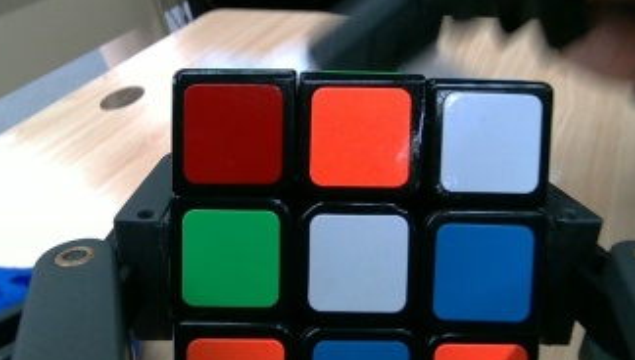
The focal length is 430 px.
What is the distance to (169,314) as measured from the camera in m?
0.074

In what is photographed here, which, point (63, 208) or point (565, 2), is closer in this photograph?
point (565, 2)

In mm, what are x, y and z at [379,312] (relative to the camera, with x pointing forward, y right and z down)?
(73, 10, 22)

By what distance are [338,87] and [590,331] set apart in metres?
0.058

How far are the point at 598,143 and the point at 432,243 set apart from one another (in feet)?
0.870

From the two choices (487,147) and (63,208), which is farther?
(63,208)

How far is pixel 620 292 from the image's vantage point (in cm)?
6.5

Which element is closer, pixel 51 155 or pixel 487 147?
pixel 487 147

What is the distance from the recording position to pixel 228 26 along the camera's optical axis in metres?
0.564

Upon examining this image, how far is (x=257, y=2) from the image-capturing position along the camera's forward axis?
124.3 cm

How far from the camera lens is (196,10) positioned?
4.526 feet

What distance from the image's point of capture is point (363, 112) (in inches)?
2.77

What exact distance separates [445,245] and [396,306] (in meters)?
0.013

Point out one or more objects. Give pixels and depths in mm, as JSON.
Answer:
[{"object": "cube", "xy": [359, 235], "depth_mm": 72}]

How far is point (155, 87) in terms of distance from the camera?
0.450m

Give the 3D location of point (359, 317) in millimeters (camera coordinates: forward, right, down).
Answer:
(73, 7, 23)

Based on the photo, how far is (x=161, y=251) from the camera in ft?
0.238
